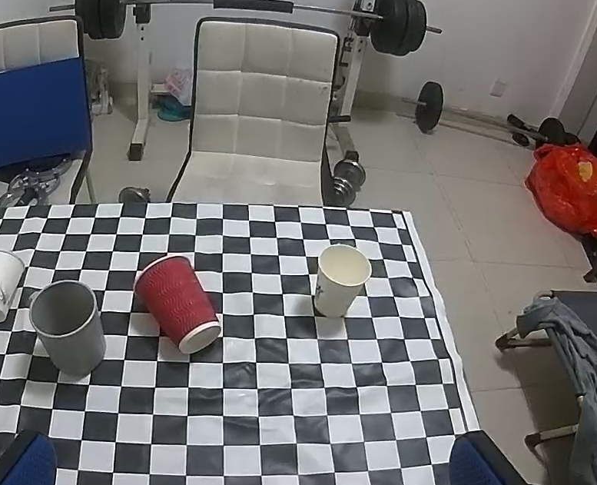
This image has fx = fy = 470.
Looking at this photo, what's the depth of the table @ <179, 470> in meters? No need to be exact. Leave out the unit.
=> 0.5
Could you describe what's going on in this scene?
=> Several cups are set out on a table with a black and white checkered cover, including a red one tipped on its side and a grey mug. Behind it are pale padded chairs and a barbell on a rack, with more weights on the tiled floor. A bright red plastic bag and a folding seat or cot draped with greyish cloth are off to the right.
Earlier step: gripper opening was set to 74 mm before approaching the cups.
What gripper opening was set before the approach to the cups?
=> 74 mm
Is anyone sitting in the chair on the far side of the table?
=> No, that chair is empty.
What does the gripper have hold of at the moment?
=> Nothing, it's empty.
